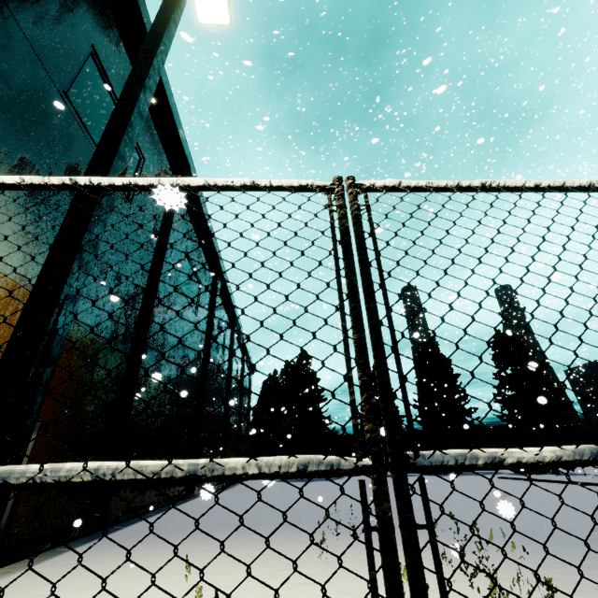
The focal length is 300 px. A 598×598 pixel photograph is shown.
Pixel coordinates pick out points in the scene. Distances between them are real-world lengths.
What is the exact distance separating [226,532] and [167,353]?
9.17 m

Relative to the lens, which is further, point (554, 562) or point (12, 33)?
point (12, 33)

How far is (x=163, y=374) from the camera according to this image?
46.9ft

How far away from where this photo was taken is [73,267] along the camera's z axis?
1.87m

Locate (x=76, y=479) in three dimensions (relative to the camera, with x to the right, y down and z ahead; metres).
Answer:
(-0.83, 0.68, 1.12)

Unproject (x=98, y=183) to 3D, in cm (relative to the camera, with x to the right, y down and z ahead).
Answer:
(-123, -71, 183)

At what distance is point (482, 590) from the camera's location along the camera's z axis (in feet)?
12.6

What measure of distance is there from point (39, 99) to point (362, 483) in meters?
10.3

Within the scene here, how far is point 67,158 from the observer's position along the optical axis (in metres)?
8.01

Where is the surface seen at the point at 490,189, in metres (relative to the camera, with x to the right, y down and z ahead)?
(1.26, -0.73, 1.97)

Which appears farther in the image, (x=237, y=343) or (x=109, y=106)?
(x=237, y=343)

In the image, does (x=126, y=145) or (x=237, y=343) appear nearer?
(x=126, y=145)

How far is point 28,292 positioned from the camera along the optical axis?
6.73m

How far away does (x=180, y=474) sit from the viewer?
1.13m

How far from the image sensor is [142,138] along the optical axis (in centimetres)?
1234

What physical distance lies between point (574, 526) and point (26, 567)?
11507mm

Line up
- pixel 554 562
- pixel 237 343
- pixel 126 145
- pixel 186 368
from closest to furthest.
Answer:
pixel 126 145, pixel 554 562, pixel 186 368, pixel 237 343

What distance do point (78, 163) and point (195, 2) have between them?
5242mm

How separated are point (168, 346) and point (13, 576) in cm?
1041

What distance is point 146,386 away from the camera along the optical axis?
11422 mm

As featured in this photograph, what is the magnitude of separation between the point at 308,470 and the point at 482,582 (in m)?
5.02

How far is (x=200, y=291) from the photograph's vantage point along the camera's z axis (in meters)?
21.1

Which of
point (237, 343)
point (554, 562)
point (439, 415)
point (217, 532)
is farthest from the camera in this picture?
point (237, 343)
